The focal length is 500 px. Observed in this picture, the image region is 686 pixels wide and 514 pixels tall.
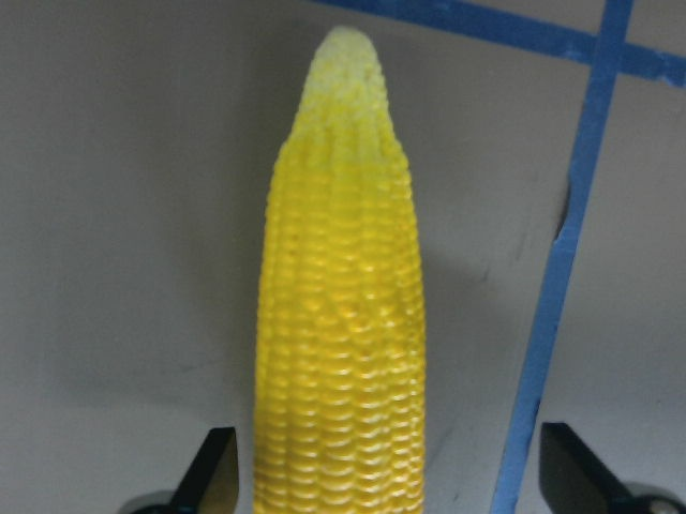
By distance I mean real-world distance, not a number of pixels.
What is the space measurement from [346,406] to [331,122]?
70 millimetres

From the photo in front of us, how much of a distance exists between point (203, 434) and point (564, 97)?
0.17m

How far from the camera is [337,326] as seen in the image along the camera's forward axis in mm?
121

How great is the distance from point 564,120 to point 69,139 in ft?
0.52

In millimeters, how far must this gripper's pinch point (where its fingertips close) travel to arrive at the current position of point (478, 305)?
55

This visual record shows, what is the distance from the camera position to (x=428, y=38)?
15.7 cm

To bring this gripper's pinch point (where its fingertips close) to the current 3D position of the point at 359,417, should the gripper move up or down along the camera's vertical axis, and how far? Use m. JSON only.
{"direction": "up", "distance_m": 0.018}

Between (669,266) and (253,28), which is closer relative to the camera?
(253,28)

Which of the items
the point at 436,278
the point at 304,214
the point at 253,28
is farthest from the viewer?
the point at 436,278

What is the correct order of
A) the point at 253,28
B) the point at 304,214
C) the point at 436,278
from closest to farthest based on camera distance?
the point at 304,214 < the point at 253,28 < the point at 436,278

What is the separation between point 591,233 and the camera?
0.18 m

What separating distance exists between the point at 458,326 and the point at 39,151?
0.475ft

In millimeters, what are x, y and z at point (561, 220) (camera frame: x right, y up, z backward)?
(75, 13, -174)

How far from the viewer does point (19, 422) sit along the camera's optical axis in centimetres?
15.9

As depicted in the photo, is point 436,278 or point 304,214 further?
point 436,278

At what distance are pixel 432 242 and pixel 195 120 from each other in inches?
3.37

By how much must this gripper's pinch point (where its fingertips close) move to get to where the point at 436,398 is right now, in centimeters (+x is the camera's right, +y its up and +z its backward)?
(2.0, 0.7, -1.8)

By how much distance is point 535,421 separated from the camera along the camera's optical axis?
186 millimetres

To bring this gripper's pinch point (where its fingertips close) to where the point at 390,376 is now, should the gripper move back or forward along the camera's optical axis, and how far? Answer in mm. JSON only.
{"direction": "back", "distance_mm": 35}

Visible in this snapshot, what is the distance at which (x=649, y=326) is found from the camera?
18.6 centimetres

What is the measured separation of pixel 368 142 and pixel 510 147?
6.7cm

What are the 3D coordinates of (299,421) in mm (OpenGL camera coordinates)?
(-12, -41, -123)

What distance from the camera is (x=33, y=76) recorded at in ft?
0.47

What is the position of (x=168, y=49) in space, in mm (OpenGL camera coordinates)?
(-53, 61, -147)

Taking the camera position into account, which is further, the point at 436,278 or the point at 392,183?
the point at 436,278

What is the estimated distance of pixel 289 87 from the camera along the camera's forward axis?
15.4 cm

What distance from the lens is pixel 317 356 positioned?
0.397 ft
